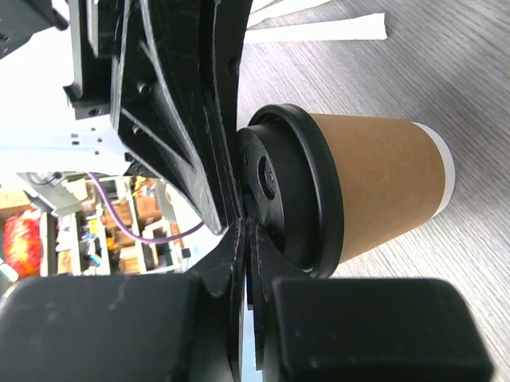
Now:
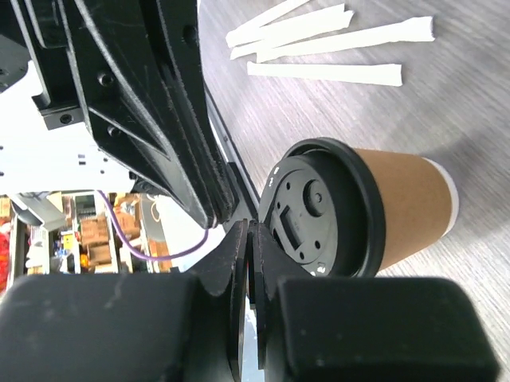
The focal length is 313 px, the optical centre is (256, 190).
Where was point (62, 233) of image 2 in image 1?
[87, 218]
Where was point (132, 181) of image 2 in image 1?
[128, 163]
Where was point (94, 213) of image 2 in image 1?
[116, 198]
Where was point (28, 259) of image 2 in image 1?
[57, 243]
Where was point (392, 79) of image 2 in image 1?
[376, 31]
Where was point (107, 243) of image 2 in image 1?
[130, 227]
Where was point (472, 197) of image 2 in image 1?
[466, 167]
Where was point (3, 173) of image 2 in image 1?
out of view
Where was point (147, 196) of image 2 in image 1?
[160, 180]
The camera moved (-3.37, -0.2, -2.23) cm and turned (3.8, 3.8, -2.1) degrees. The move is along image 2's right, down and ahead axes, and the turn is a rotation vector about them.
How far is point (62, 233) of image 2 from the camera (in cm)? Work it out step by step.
Match in image 1: (87, 218)
Lens distortion: small
With the camera's turn undone = (87, 218) rotated by (-3.8, -3.8, 2.1) degrees = (56, 234)
Parallax in x = 56 - 62 = -6 px, too small to triangulate
Estimated depth ≈ 363.6 cm
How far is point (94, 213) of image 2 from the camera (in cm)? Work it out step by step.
Match in image 1: (116, 198)
Lens distortion: small
With the camera's turn undone = (116, 198) rotated by (-3.8, -3.8, 2.1) degrees = (89, 214)
Parallax in x = 89 - 94 = -5 px, too small to triangulate
Estimated depth ≈ 385.4 cm
